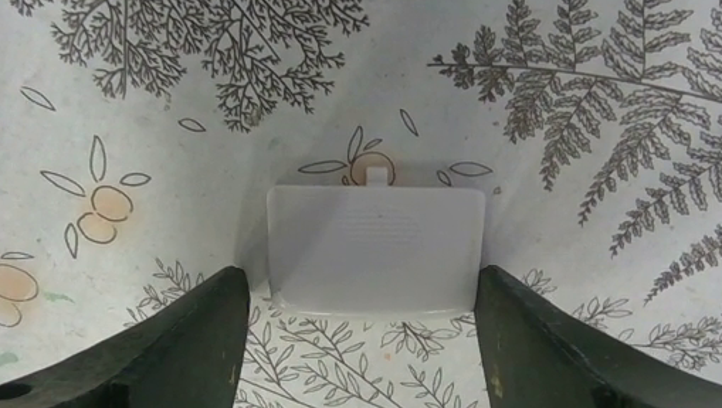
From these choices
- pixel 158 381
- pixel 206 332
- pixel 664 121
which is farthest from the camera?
pixel 664 121

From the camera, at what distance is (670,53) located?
0.126m

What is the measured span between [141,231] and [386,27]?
7.4 centimetres

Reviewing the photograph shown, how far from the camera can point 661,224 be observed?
0.145 metres

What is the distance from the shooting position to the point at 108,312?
15.6 centimetres

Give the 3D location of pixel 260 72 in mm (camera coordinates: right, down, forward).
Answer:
(-21, -27, 128)

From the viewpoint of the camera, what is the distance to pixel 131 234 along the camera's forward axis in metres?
0.146

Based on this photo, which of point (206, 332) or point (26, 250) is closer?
point (206, 332)

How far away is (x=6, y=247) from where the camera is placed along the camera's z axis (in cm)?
14.7

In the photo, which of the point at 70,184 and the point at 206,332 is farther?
the point at 70,184

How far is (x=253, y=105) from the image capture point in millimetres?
132

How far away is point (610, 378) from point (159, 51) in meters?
0.103

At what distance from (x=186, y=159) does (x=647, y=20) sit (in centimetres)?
10.2

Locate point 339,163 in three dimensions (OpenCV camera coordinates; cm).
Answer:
(-0.5, -0.9, 13.8)

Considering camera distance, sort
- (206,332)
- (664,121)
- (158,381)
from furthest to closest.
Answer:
1. (664,121)
2. (206,332)
3. (158,381)

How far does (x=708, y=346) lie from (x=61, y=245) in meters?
0.167

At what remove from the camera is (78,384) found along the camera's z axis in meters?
0.078

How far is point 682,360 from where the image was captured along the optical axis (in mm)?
164

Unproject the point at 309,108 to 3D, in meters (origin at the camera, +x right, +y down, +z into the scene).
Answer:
(-0.011, -0.021, 0.132)

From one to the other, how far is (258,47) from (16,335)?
10.2 cm

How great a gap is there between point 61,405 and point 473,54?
9.8 cm

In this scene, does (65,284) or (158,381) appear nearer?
(158,381)

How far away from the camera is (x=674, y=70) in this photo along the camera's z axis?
0.420 feet
